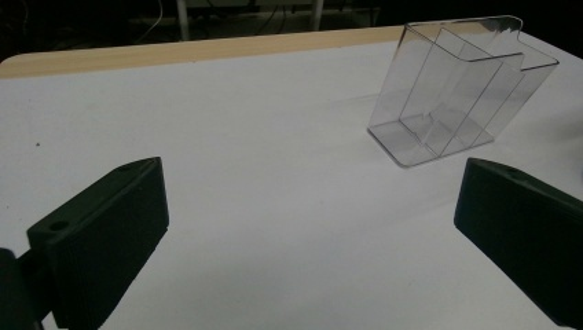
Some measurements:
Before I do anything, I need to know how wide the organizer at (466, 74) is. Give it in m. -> Approximately 0.158 metres.
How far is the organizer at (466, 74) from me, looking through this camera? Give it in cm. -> Approximately 19.7 centimetres.
